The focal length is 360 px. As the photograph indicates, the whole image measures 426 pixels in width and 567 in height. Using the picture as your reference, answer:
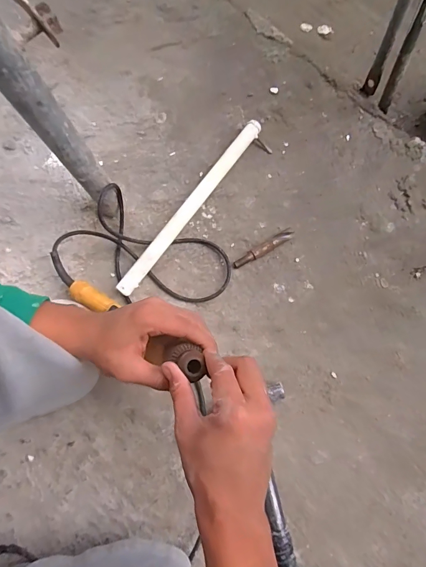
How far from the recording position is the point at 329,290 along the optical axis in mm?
606

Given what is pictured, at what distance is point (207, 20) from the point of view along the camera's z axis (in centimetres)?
73.6

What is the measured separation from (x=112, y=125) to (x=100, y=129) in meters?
0.023

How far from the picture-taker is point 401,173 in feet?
2.119

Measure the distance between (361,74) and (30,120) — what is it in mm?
702

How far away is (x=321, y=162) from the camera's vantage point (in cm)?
66.3

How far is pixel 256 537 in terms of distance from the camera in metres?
0.288

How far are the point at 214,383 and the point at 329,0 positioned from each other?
3.025 feet

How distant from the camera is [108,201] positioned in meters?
0.580

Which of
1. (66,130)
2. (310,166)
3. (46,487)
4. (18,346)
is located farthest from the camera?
(310,166)

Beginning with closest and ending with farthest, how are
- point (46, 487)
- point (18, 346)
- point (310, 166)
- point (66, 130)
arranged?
point (18, 346)
point (66, 130)
point (46, 487)
point (310, 166)

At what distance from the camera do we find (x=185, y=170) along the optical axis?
65.2 centimetres

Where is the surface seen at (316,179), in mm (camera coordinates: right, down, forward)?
(189, -191, 656)

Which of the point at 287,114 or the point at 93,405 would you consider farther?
the point at 287,114

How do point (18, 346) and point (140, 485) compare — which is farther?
point (140, 485)

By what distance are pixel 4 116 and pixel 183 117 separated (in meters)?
0.339

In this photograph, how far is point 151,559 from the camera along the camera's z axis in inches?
17.39

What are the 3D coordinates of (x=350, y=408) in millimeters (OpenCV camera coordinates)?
(216, 197, 565)

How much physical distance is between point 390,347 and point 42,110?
1.921ft

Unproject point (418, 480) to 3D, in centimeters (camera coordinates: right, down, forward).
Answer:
(31.2, 30.0, 54.5)

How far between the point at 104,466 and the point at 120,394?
0.109 meters

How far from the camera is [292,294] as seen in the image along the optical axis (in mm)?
606
